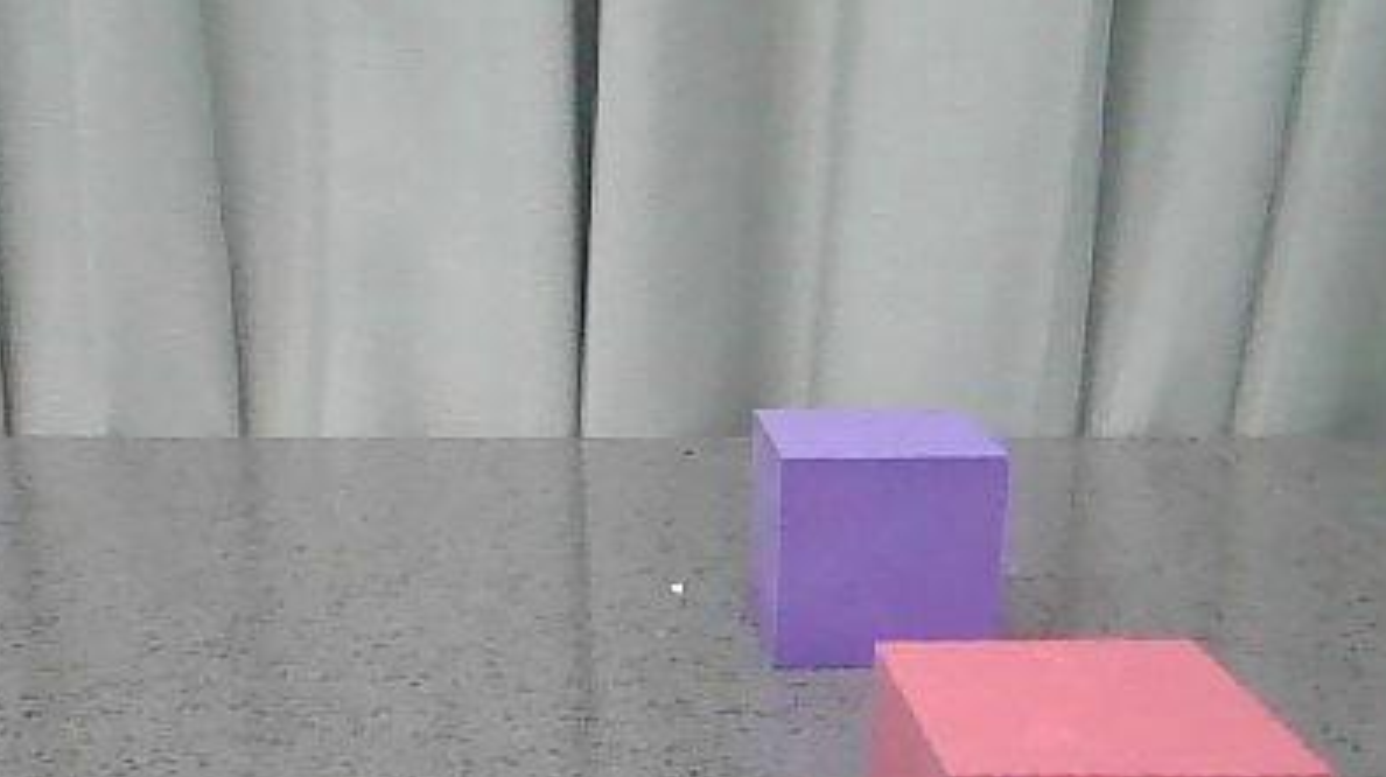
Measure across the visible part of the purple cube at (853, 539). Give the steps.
Physical size ≈ 7.0 cm
Edge pixels: (750, 539), (1006, 539)
Size in the image = 1006 − 750 = 256 px
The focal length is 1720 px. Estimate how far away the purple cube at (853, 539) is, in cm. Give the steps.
Distance from the camera = focal length × physical size ÷ size in the image = 1720 × 7.0 ÷ 256 = 47.0 cm
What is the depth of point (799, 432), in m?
0.482
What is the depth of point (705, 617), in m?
0.515
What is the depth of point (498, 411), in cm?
70.9
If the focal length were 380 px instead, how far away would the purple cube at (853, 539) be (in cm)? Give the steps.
Distance from the camera = focal length × physical size ÷ size in the image = 380 × 7.0 ÷ 256 = 10.4 cm
